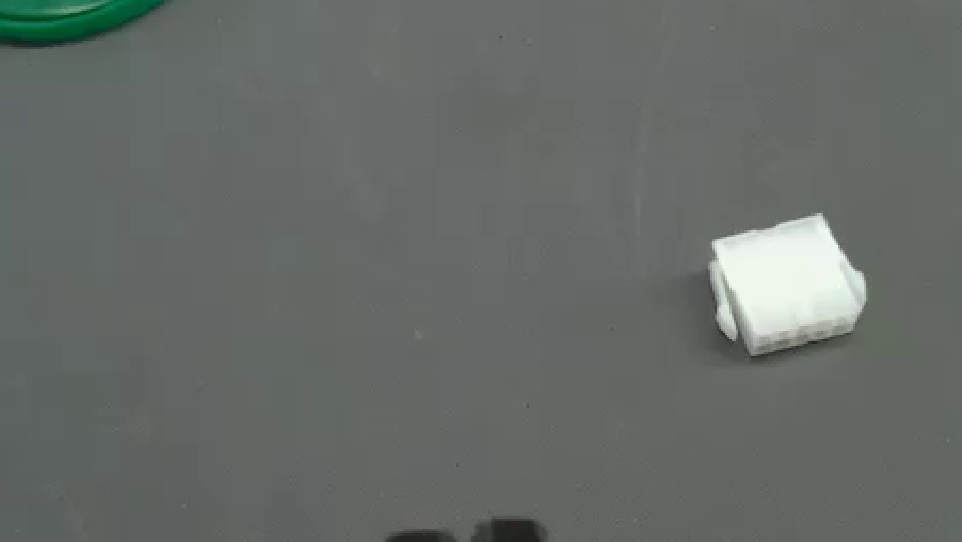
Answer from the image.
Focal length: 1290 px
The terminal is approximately 0.03 metres in width.
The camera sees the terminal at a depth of 0.28 metres.
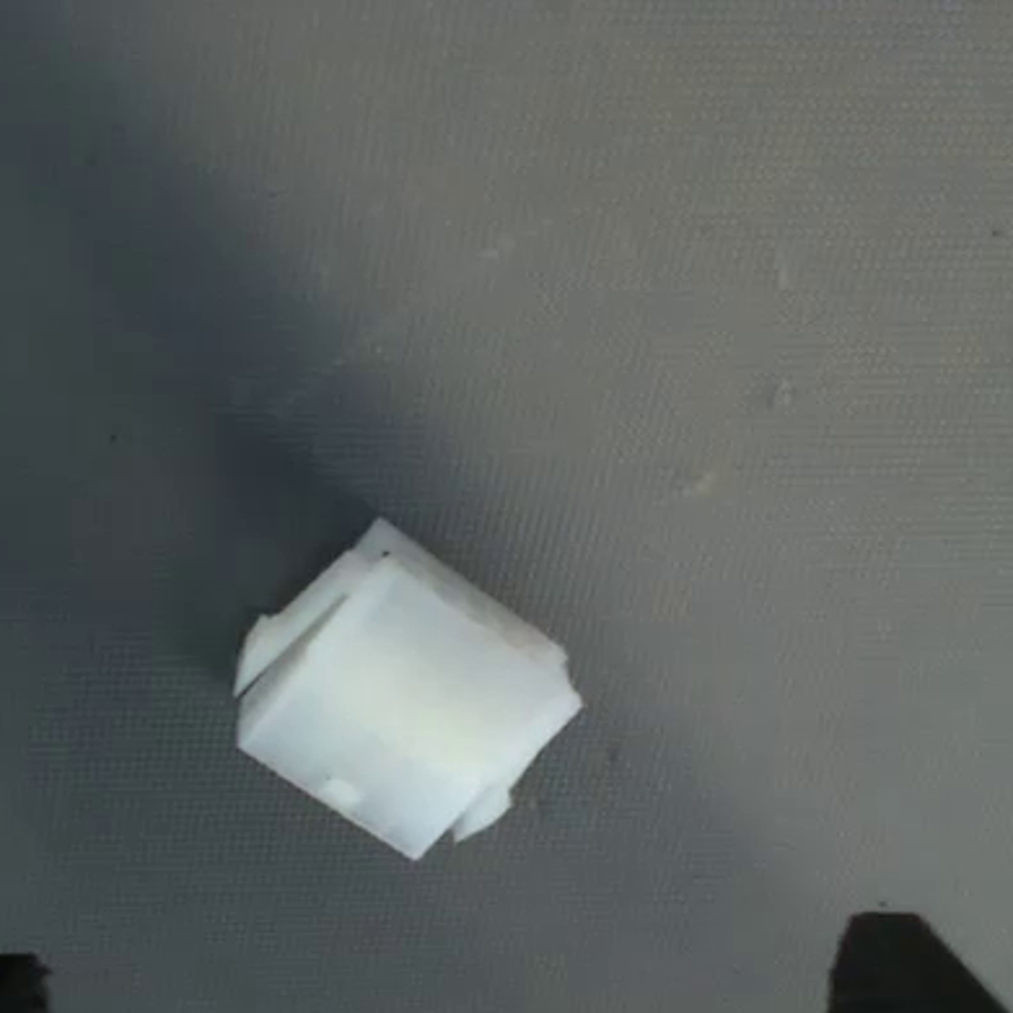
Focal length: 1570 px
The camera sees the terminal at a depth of 0.15 metres.
